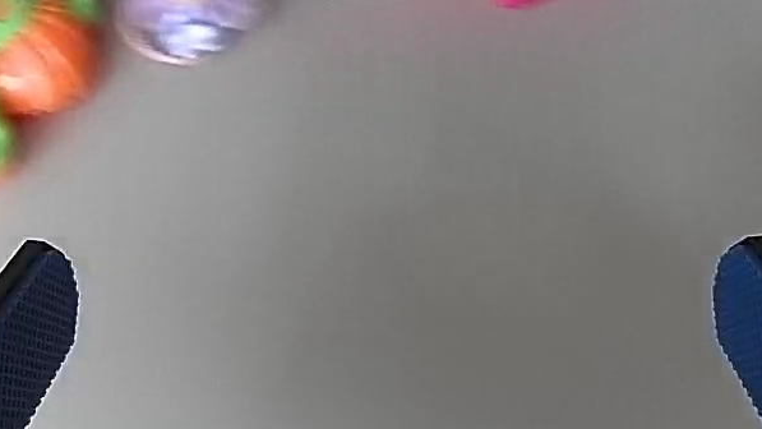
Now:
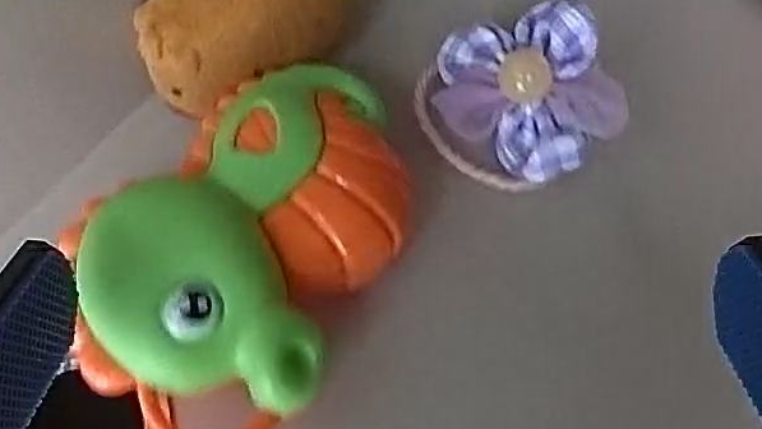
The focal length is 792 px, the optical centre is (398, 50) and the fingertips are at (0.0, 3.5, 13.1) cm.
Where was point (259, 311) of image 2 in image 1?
out of view
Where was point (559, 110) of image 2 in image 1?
[202, 10]
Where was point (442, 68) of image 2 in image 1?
out of view
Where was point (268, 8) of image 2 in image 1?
out of view
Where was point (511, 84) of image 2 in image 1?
out of view
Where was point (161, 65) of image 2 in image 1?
out of view
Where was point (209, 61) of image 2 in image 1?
out of view
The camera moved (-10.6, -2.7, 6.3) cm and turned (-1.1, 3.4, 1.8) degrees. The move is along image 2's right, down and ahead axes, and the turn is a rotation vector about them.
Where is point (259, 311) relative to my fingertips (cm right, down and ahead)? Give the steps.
Match in image 1: out of view, so can't triangulate
Estimated depth ≈ 12.2 cm
Right of the camera ≈ -2.3 cm
Down from the camera ≈ 4.2 cm
From the fingertips = (right, down, depth) - fingertips = (-2.3, 4.2, 12.2) - (0.0, 3.5, 13.1) = (-2.3, 0.7, -0.9) cm
Between the fingers? maybe
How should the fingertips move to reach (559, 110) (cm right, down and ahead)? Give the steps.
Match in image 1: (202, 10)
Lens distortion: small
Without the rotation = (202, 10) rotated by (1.1, -3.4, -1.8) degrees = (150, 1)
Shift in x = 150 - 559 = -409 px
Pixels from centre = 150 - 398 = -248 px
Depth = (focal length × move right - pixels from centre × move ahead) / shift = (792 × (-10.6) - (-248) × 6.3) / (-409) = (-8395.2 - (-1562.4)) / (-409) = -6832.8 / (-409) = 16.7 cm
Right of the camera = (x - centre x) × depth / focal length = (559 - 398) × 16.7 / 792 = 3.4 cm
Down from the camera = (y - centre y) × depth / focal length = (110 - 50) × 16.7 / 792 = 1.3 cm
From the fingertips = (right, down, depth) - fingertips = (3.4, 1.3, 16.7) - (0.0, 3.5, 13.1) = (3.4, -2.2, 3.6) cm
Between the fingers? no
